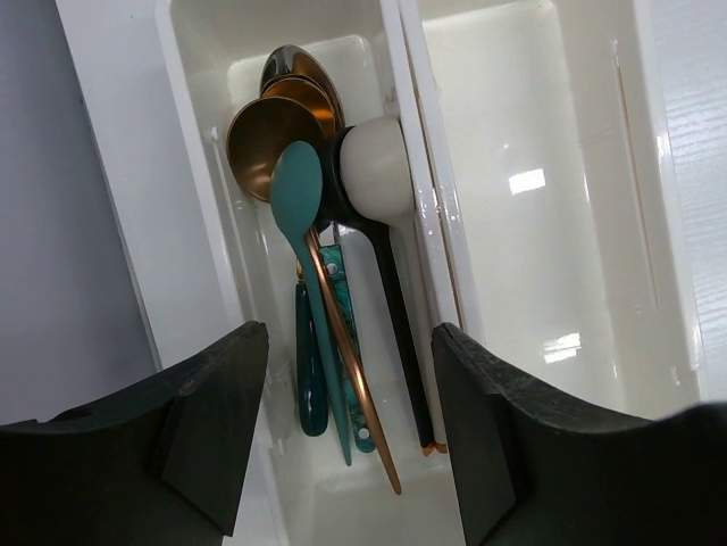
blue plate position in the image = Not in this picture
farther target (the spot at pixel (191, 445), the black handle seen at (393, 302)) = black handle seen at (393, 302)
